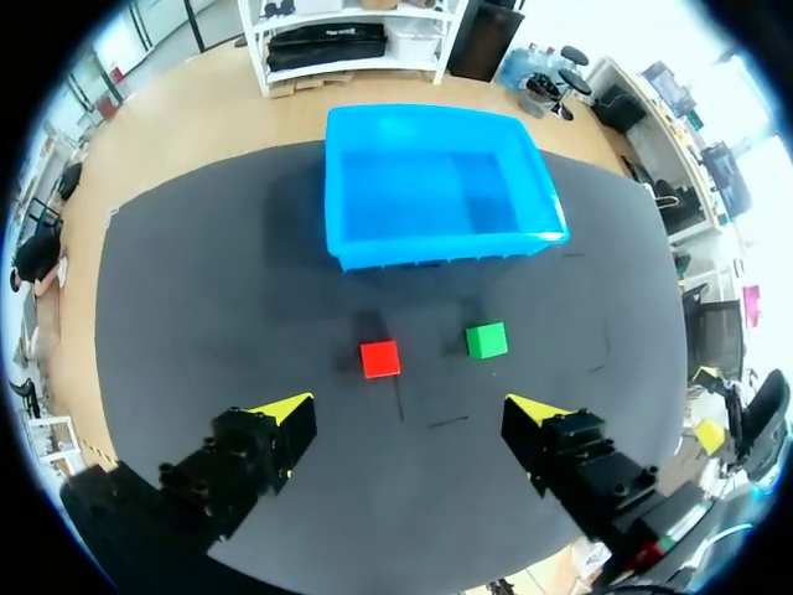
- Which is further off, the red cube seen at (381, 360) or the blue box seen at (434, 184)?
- the blue box
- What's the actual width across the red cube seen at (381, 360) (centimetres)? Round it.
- 3 cm
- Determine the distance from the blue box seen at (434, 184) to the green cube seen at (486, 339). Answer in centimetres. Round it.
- 18 cm
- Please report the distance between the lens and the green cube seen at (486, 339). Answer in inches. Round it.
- 9 in
